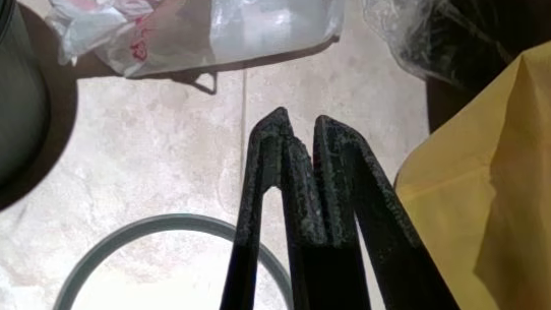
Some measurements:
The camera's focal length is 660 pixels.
As for the point at (x=190, y=124) and the point at (x=537, y=148), the farther away is the point at (x=190, y=124).
Looking through the camera, the point at (x=515, y=271) is about 56.5 centimeters away.
The point at (x=210, y=173) is at a depth of 71.7 centimeters.
Looking at the point at (x=213, y=61) and the point at (x=532, y=188), what sits nearer the lens is the point at (x=532, y=188).
The z-distance from the camera to the point at (x=6, y=107) is 55.1 centimeters.
